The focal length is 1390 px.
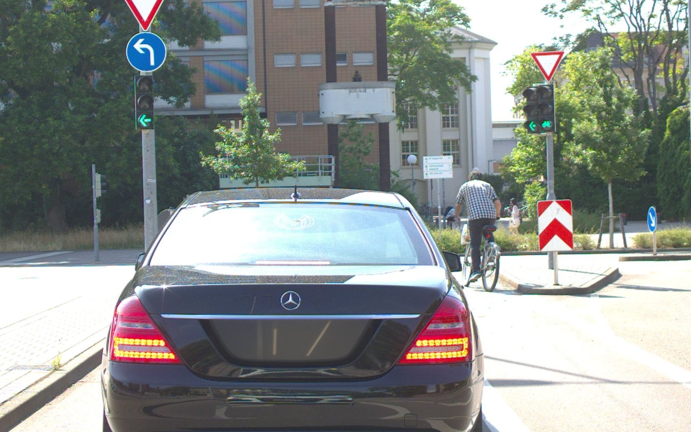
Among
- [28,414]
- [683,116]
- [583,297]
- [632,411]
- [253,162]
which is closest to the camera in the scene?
[28,414]

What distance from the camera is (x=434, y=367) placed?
6.04 metres

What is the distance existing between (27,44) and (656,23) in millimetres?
34368

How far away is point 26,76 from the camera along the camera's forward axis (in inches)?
2272

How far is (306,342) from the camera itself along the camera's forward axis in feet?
19.7

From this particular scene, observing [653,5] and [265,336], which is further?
[653,5]

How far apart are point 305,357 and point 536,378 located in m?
5.84

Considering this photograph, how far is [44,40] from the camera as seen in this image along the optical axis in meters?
57.1

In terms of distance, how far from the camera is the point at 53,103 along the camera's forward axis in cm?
5991

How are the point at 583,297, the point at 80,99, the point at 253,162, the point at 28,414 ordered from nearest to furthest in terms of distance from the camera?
the point at 28,414 < the point at 583,297 < the point at 253,162 < the point at 80,99

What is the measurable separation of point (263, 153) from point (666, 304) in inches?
1203

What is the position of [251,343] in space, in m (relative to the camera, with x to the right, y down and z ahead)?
(-0.41, 0.55, 6.01)

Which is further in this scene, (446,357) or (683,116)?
(683,116)

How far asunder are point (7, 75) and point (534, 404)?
2032 inches

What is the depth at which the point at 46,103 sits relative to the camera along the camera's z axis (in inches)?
2338

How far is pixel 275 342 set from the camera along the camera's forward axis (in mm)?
6022

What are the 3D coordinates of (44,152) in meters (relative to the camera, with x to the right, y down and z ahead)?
(-12.56, -2.65, 58.15)

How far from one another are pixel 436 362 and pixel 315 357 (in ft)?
1.74

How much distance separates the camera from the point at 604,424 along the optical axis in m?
9.18

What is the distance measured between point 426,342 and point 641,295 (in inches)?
578

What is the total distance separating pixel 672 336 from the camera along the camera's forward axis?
14.7 meters

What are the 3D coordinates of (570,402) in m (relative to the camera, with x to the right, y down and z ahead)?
(1.64, 1.35, 10.17)

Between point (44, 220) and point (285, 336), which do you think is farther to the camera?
point (44, 220)
